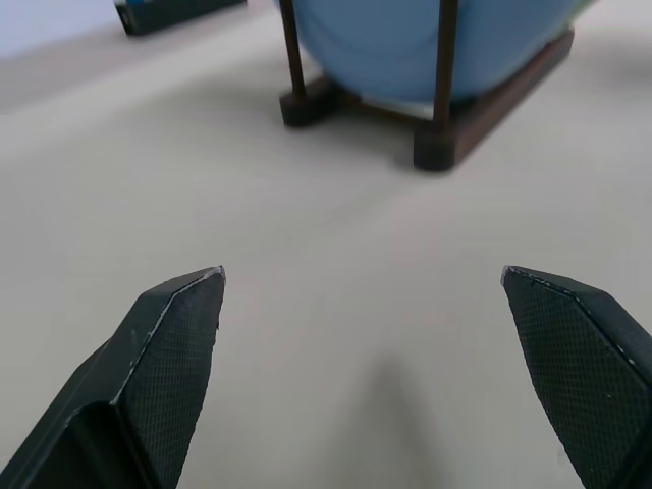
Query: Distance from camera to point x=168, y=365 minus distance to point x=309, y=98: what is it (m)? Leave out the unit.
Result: -0.188
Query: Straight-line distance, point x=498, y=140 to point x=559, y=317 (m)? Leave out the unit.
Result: 0.179
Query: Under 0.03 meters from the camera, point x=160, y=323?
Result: no
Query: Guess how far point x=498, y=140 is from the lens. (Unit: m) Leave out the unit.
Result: 0.230
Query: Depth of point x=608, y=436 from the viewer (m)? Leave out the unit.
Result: 0.064
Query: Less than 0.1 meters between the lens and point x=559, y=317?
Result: yes
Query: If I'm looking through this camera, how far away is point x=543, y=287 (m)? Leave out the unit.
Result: 0.084
